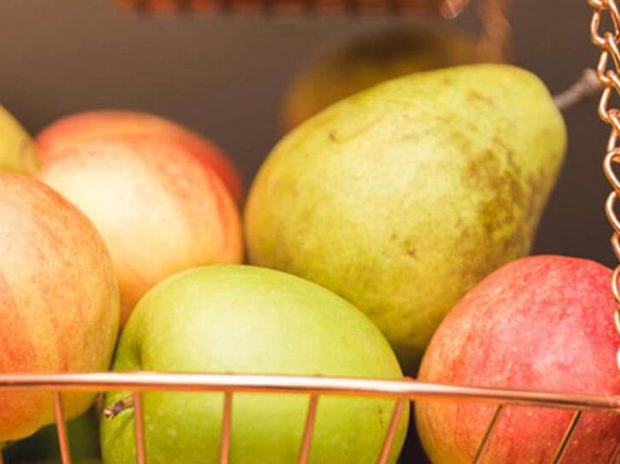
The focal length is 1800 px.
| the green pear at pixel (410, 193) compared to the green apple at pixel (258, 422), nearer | green apple |
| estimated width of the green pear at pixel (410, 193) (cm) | 6.2 |
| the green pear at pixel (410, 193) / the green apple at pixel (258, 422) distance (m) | 0.098 |
